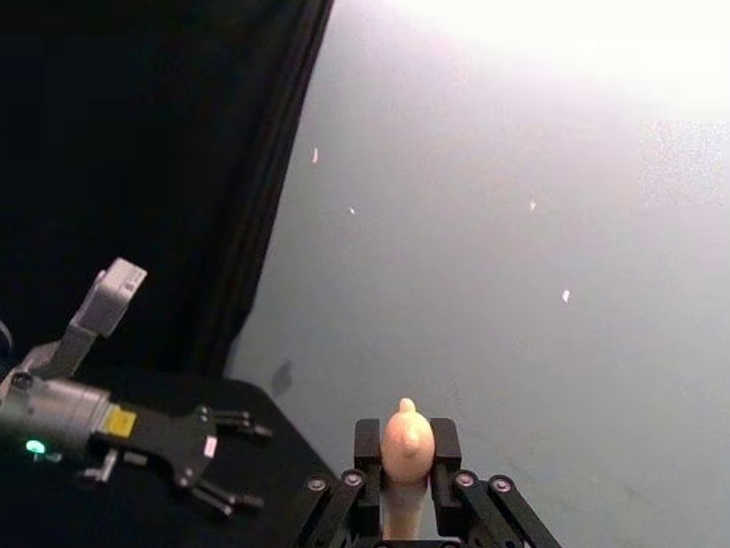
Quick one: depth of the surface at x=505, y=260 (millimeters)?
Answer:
It's roughly 599 mm from the lens.
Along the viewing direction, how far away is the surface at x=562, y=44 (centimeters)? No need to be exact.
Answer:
Roughly 59 cm.
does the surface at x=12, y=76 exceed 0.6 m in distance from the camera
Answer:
Yes.
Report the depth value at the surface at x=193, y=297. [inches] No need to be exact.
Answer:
About 42 in.
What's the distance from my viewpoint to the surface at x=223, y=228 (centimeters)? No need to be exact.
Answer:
Approximately 107 cm.
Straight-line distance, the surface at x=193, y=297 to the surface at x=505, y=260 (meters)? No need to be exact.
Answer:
Estimated: 0.70 m.
